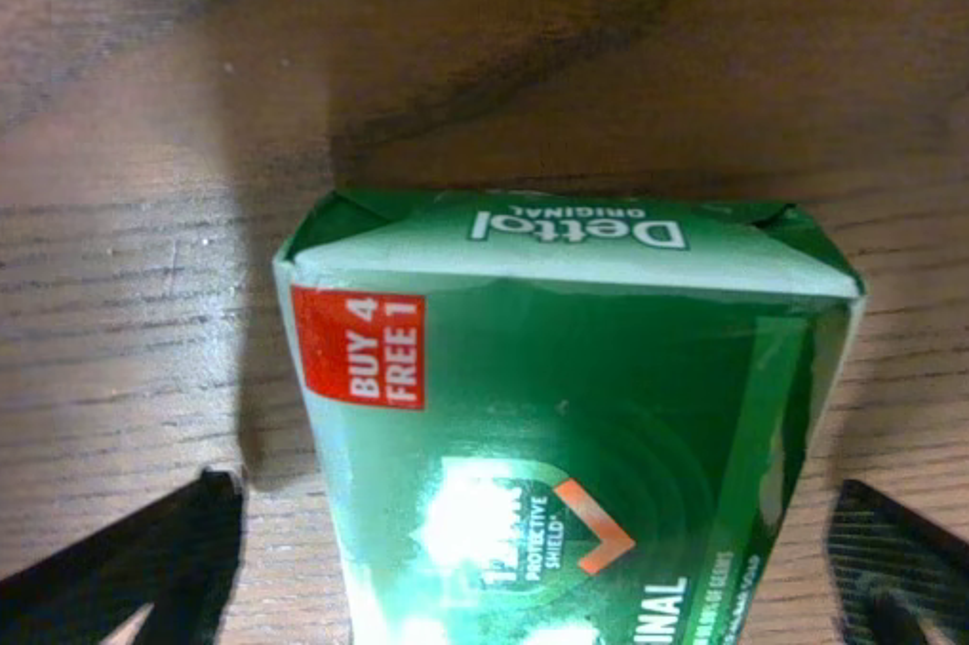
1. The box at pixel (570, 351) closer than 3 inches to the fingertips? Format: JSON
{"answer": true}
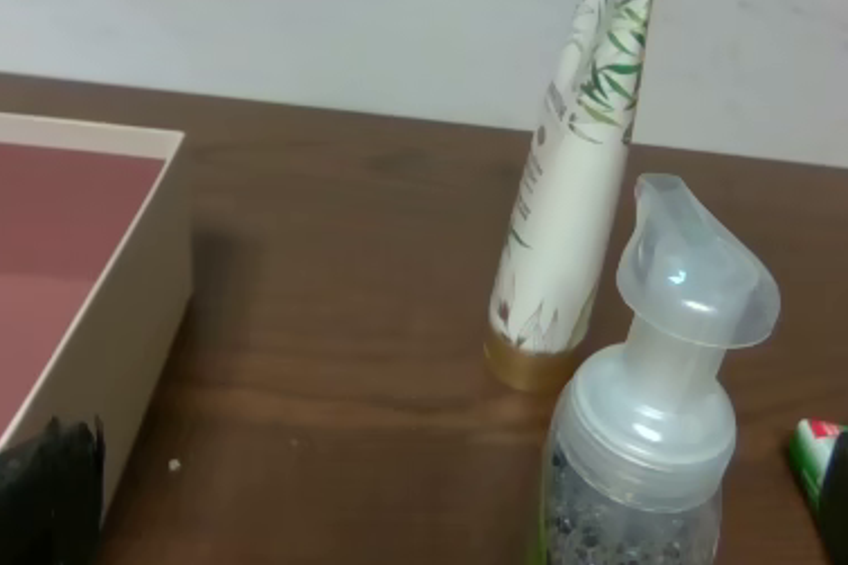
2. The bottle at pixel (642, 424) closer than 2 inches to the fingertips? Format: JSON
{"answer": false}
